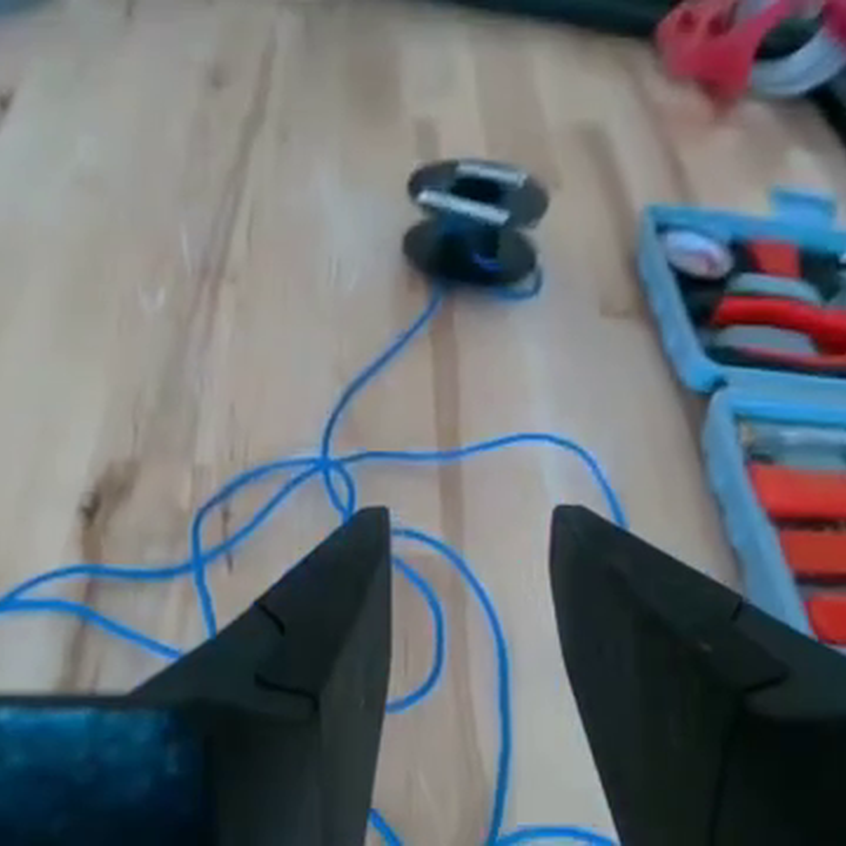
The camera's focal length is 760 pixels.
[request] Robot, how far forward along the gripper's axis is the black spool at (485, 200) from your fingertips? Measure in mm. Just the number.
[reply] 283
